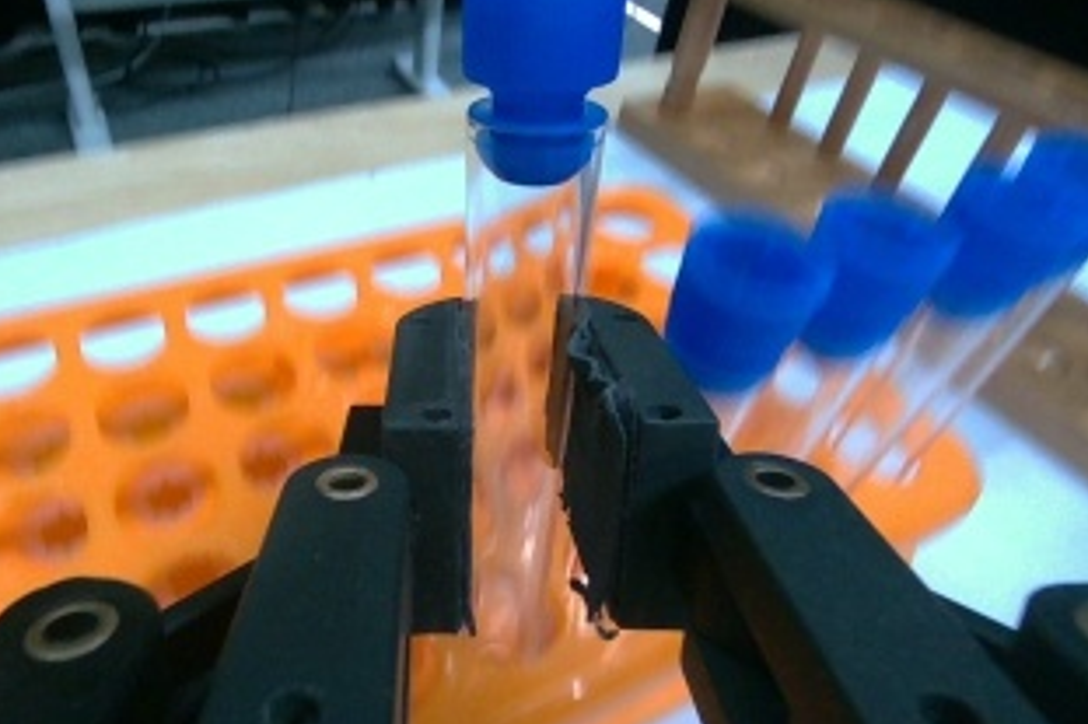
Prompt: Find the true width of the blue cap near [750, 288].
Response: 0.015 m

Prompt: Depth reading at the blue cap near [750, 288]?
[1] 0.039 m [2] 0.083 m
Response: 2

